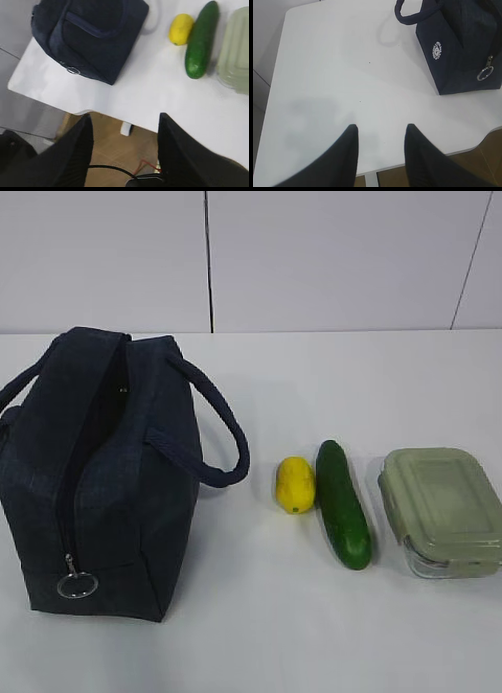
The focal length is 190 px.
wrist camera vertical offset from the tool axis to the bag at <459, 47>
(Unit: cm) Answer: Up: 2.7 cm
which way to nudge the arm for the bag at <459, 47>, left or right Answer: Right
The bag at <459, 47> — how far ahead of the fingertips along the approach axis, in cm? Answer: 20.2 cm
